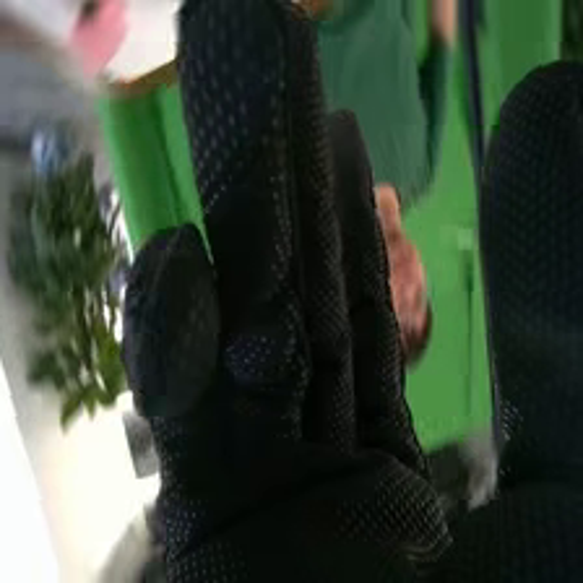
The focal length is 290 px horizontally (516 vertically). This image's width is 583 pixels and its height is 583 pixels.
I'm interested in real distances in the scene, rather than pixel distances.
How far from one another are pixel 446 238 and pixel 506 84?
1.542 feet

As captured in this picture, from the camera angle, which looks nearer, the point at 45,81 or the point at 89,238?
the point at 45,81

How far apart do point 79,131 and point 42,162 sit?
0.25m

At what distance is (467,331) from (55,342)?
105.93 inches

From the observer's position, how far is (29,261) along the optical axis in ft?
6.70

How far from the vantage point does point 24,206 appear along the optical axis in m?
2.02

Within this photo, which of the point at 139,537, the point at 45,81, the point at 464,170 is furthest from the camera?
the point at 139,537

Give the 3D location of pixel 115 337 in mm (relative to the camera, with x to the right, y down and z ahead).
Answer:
(-1446, 217, 2367)

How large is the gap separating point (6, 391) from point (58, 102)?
1092 millimetres

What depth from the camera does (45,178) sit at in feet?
6.61

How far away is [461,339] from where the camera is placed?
1361 mm

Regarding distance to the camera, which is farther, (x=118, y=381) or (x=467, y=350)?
(x=118, y=381)

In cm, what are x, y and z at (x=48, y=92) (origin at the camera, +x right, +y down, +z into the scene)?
(-144.4, -65.0, 171.0)

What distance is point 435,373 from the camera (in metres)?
1.35

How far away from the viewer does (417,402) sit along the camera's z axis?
53.28 inches

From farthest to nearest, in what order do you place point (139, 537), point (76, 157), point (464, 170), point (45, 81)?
1. point (139, 537)
2. point (76, 157)
3. point (45, 81)
4. point (464, 170)

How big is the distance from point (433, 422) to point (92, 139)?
8.132 ft

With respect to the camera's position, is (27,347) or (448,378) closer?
(448,378)

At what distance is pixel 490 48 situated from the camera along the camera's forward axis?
1.29 m

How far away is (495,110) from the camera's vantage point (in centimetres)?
129.2

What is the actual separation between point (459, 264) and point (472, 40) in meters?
1.00

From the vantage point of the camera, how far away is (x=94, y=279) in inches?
88.69

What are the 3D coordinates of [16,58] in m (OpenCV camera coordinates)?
(-1.370, -0.642, 1.446)
